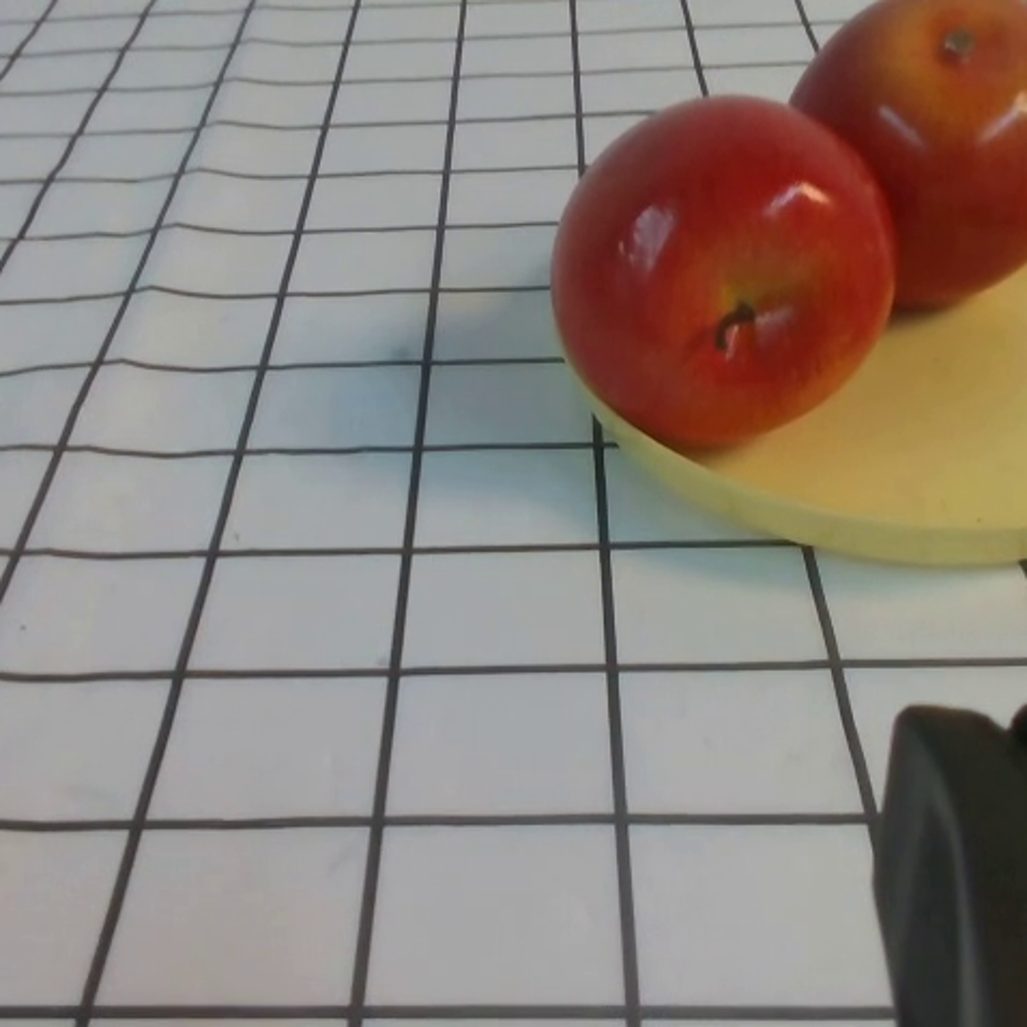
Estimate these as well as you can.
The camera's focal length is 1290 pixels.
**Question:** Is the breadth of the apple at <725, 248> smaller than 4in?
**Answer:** Yes

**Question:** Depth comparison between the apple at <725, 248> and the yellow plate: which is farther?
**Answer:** The yellow plate

